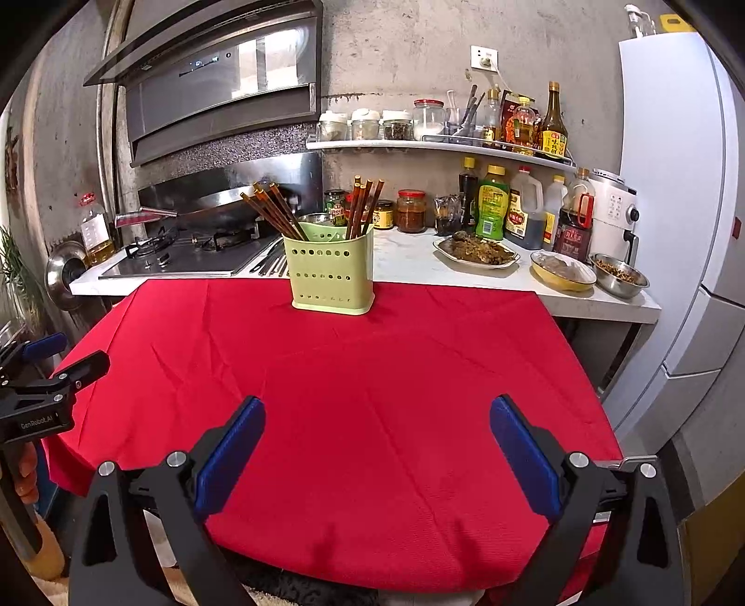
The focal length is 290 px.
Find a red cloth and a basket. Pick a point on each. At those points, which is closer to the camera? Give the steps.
Red cloth: pixel (378, 476), depth ≈ 24.9 cm
Basket: pixel (329, 274), depth ≈ 44.9 cm
Depths: 24.9 < 44.9
Closer to the camera: red cloth
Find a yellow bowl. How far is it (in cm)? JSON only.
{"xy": [554, 280], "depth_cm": 56.0}
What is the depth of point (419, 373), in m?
0.368
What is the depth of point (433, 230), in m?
0.900
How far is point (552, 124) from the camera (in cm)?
57.5
